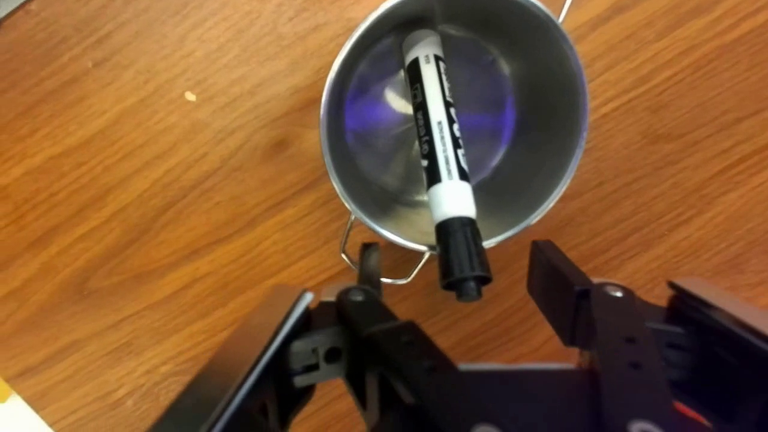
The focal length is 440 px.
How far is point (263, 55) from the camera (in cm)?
21.8
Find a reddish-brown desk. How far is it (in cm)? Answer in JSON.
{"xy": [150, 191], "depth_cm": 23.5}
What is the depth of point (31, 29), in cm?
21.3
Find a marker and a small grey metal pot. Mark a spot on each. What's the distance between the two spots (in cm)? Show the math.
Marker: at (441, 132), depth ≈ 16.7 cm
Small grey metal pot: at (548, 96), depth ≈ 17.6 cm
Offset in the image plane ≈ 4.7 cm
Depth offset = 17.6 - 16.7 = 0.9 cm
Distance = sqrt(offset in the image plane^2 + depth offset^2) = sqrt(4.7^2 + 0.9^2) = 4.8 cm
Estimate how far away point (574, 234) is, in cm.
24.6
